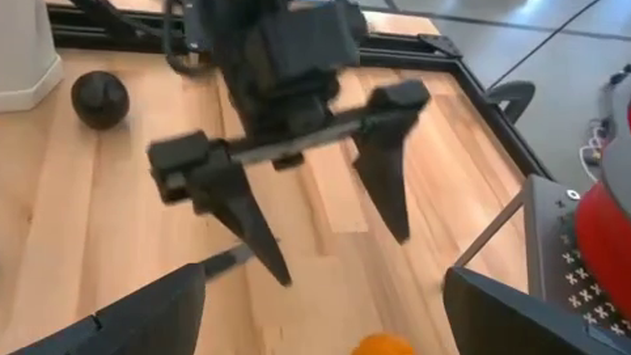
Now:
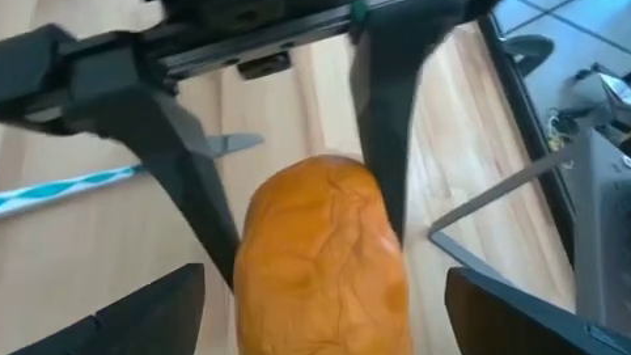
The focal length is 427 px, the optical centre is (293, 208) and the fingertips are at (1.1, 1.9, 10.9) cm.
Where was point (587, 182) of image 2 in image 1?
[532, 223]
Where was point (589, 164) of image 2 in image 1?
[534, 206]
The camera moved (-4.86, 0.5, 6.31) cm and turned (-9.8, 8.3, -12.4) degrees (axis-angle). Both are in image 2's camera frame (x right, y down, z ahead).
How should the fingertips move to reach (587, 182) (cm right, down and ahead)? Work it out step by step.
Match in image 1: (532, 223)
Lens distortion: small
Corrected for the turn = (532, 223) rotated by (9.8, -8.3, 12.4) degrees = (456, 193)
Disparity in x = 456 - 587 = -131 px
Pixels from centre = 456 - 293 = 163 px
Depth = (focal length · move right - pixels from centre · move ahead) / disparity = (427 · (-4.86) - 163 · 6.31) / (-131) = (-2075.22 - 1028.53) / (-131) = -3103.75 / (-131) = 23.7 cm
Right of the camera ≈ 16.5 cm
Down from the camera ≈ -1.5 cm
Offset = (right, down, depth) - fingertips = (16.5, -1.5, 23.7) - (1.1, 1.9, 10.9) = (15.4, -3.4, 12.8) cm
Would closing now pinch that exact spot? no
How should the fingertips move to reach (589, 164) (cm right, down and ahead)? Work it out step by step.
Match in image 1: (534, 206)
Lens distortion: small
Corrected for the turn = (534, 206) rotated by (9.8, -8.3, 12.4) degrees = (462, 178)
Disparity in x = 462 - 589 = -127 px
Pixels from centre = 462 - 293 = 169 px
Depth = (focal length · move right - pixels from centre · move ahead) / disparity = (427 · (-4.86) - 169 · 6.31) / (-127) = (-2075.22 - 1066.39) / (-127) = -3141.61 / (-127) = 24.7 cm
Right of the camera ≈ 17.3 cm
Down from the camera ≈ -2.6 cm
Offset = (right, down, depth) - fingertips = (17.3, -2.6, 24.7) - (1.1, 1.9, 10.9) = (16.2, -4.5, 13.8) cm
Would closing now pinch that exact spot? no
